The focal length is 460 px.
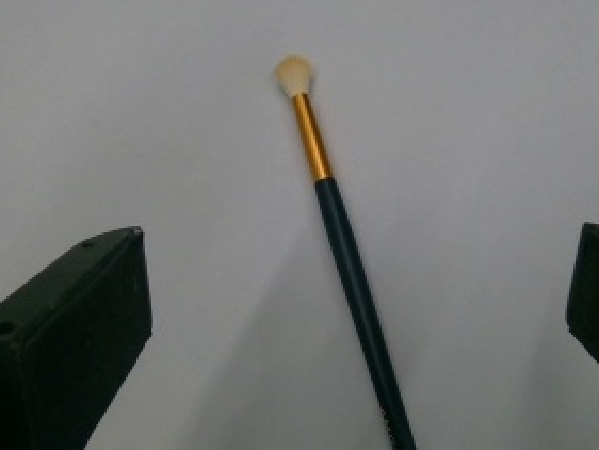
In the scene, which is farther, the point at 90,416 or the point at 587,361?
the point at 587,361

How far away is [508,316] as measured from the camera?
0.139m

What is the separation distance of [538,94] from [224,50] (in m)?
0.120

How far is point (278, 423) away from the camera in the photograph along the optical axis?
137 millimetres

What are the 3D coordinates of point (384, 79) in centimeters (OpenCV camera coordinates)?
(3.2, -5.4, 17.2)

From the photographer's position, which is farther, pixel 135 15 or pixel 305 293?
pixel 135 15

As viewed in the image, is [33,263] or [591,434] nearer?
[591,434]

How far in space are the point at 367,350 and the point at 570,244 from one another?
0.072 metres

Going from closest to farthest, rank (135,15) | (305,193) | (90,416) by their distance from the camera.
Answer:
1. (90,416)
2. (305,193)
3. (135,15)

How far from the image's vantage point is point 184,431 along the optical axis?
0.458 feet

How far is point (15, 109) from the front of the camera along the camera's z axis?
0.621ft

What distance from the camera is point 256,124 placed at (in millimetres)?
172

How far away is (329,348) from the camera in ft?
0.467

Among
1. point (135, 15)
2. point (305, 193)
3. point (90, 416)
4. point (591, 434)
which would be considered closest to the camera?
point (90, 416)

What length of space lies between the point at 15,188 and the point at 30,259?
3.1 cm

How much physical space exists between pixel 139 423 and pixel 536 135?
0.160 meters

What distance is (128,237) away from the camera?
0.288ft

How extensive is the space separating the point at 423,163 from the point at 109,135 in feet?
0.388

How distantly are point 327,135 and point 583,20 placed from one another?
0.351ft

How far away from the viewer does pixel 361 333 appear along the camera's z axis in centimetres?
14.1

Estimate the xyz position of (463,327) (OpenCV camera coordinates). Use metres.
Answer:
(0.050, 0.031, 0.139)

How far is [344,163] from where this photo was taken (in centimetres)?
16.2

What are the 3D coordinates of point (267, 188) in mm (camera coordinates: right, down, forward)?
(-11, -13, 163)
